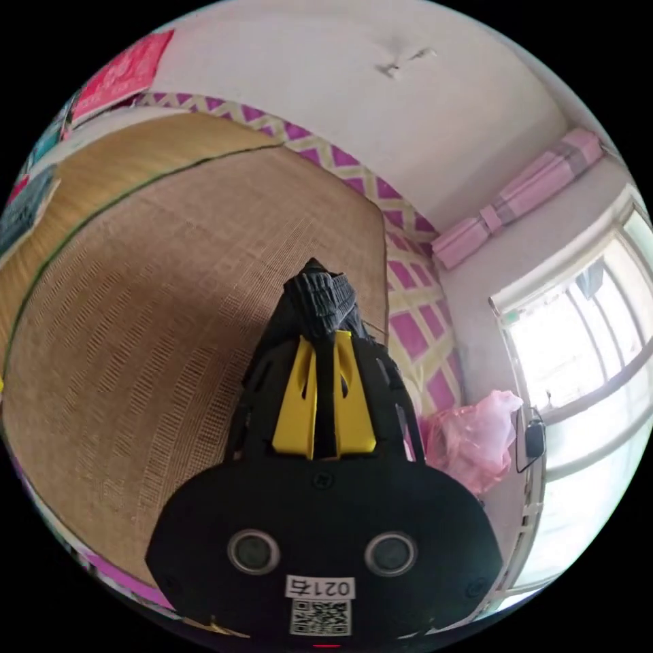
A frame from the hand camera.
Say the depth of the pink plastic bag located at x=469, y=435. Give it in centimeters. Close to 52.8 cm.
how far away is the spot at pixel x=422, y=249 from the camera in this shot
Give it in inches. Maybe 65.1 in.
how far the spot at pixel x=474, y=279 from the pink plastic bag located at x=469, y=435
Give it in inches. Around 46.9 in, point to point.
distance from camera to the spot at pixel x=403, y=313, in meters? Around 0.875 m.
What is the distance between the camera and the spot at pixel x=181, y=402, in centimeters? Somewhere near 28.9 cm.
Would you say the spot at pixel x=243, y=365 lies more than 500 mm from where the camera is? no
